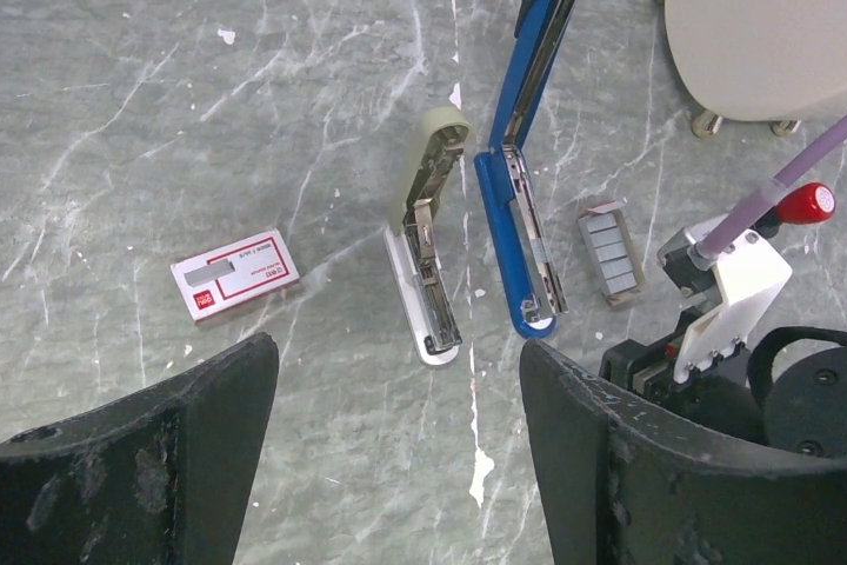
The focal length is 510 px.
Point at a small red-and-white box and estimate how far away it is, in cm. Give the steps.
Location: (244, 270)
Edges: (182, 294), (287, 251)
Span in pixels = sqrt((287 - 182)**2 + (294 - 251)**2) = 113 px
Physical span ~ 6.8 cm
Depth = focal length * physical span / span in pixels = 510 * 6.8 / 113 = 30.7 cm
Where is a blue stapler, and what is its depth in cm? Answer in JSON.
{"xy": [534, 294], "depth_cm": 38.4}
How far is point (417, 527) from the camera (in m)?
0.336
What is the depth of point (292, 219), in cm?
34.9
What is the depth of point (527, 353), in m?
0.138
